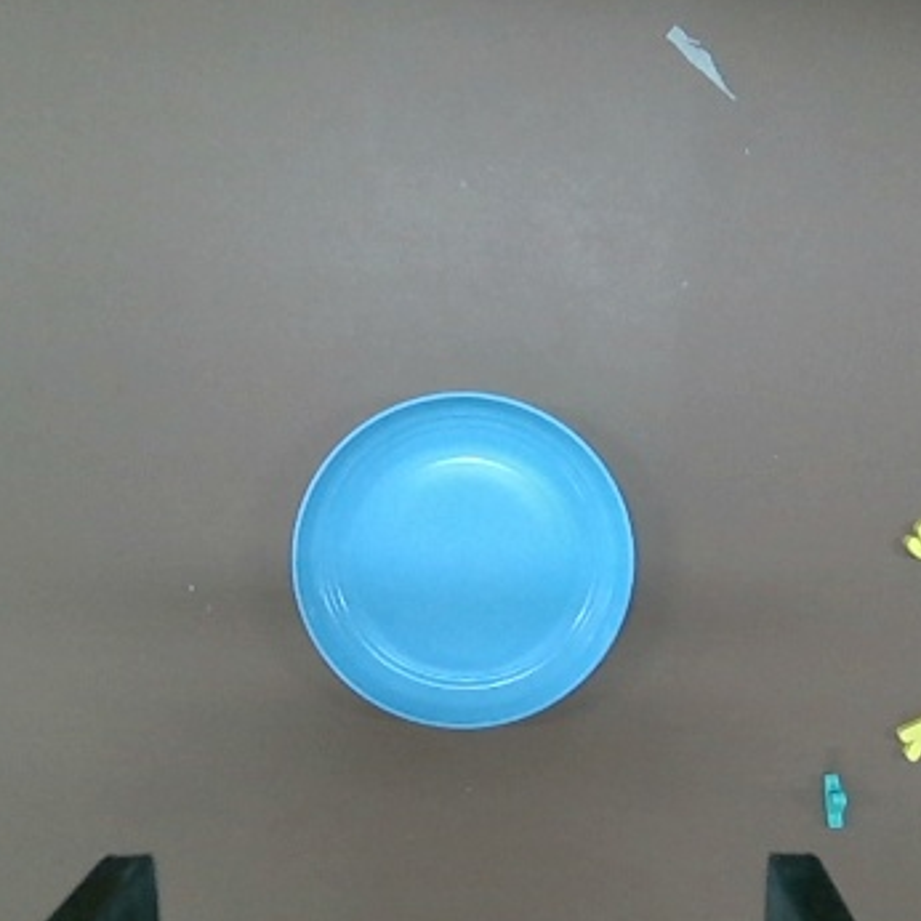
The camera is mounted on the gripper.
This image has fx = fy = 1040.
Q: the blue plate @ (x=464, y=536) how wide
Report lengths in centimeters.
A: Approx. 19.6 cm
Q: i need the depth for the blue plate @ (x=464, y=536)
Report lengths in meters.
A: Approx. 0.614 m
